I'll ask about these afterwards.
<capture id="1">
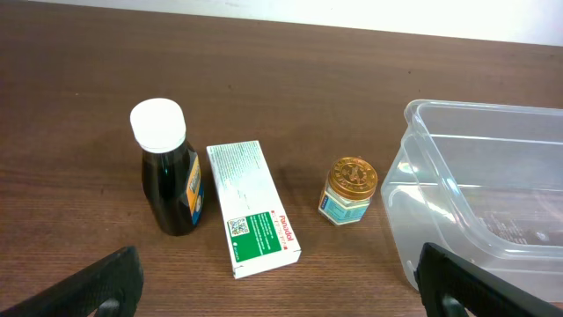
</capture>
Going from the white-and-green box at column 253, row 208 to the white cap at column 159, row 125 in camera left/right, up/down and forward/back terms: 2.0 in left, 2.4 in up and 2.2 in back.
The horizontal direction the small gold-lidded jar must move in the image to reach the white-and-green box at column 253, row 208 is left.
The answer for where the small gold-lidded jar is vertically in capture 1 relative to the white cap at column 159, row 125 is down.
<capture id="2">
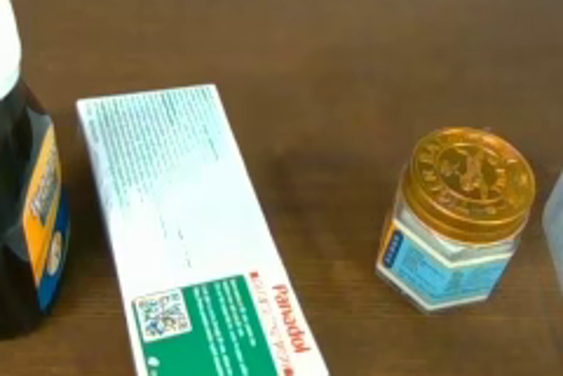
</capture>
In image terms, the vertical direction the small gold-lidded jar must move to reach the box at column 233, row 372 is down.
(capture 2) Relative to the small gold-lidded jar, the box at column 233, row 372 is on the left in the image.
